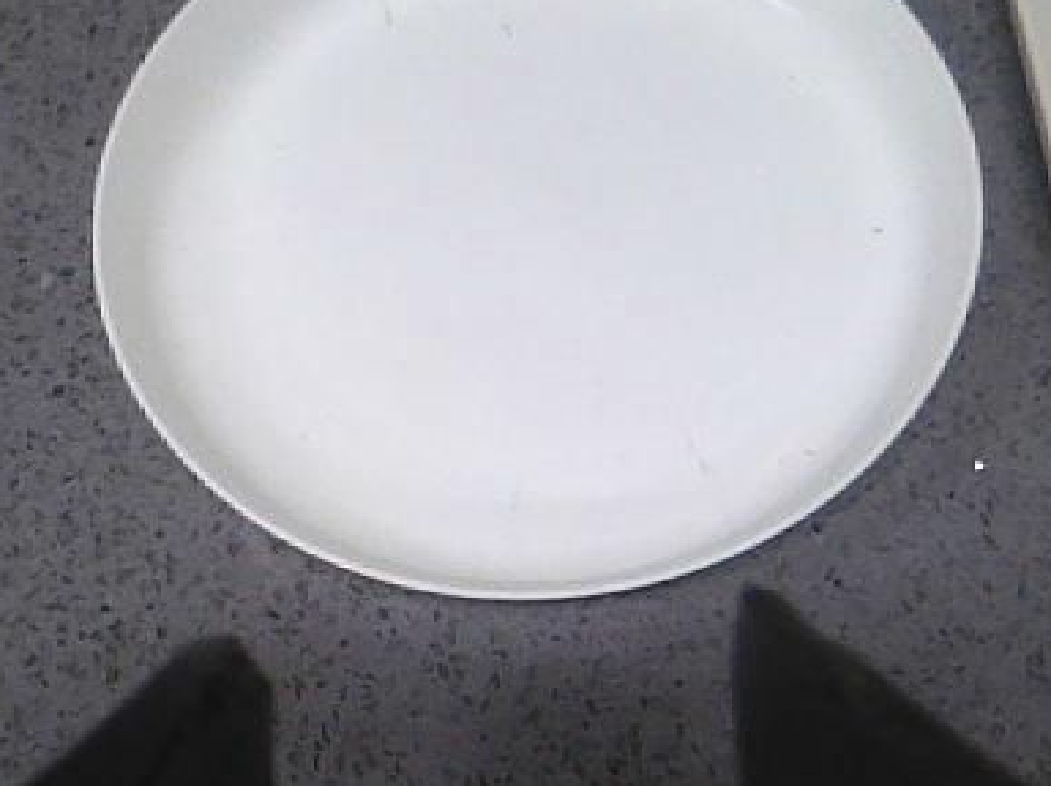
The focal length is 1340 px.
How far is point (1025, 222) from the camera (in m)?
0.291
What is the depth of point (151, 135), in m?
0.301
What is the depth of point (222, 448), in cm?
26.8
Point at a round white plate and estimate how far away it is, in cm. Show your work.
Position in the image: (539, 195)
Edge pixels: (96, 225), (978, 225)
Size in pixels = 978 - 96 = 882 px
Physical size ≈ 18.3 cm
Depth = focal length × physical size / size in pixels = 1340 × 18.3 / 882 = 27.8 cm
